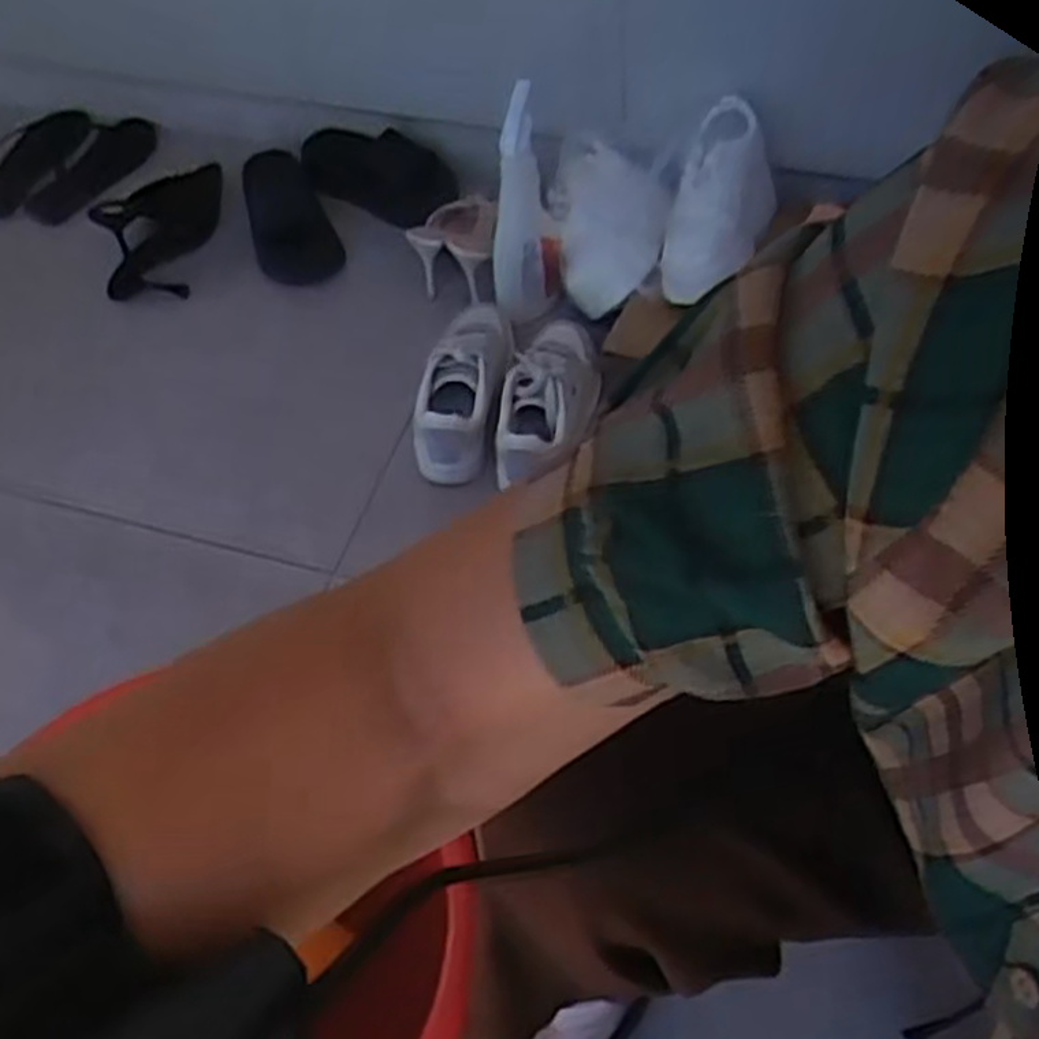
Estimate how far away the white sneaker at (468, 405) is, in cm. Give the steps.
Opposite edges: (484, 303), (436, 485)
True size across the view ≈ 20.8 cm
Size in the image = √((484 − 436)² + (485 − 303)²) = 188 px
Focal length ≈ 1030 px
Distance from the camera = focal length × true size ÷ size in the image = 1030 × 20.8 ÷ 188 = 114.0 cm
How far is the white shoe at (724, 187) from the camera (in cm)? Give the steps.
Opposite edges: (741, 97), (681, 306)
True size across the view ≈ 23.9 cm
Size in the image = √((741 − 681)² + (306 − 97)²) = 217 px
Distance from the camera = focal length × true size ÷ size in the image = 1030 × 23.9 ÷ 217 = 113.4 cm
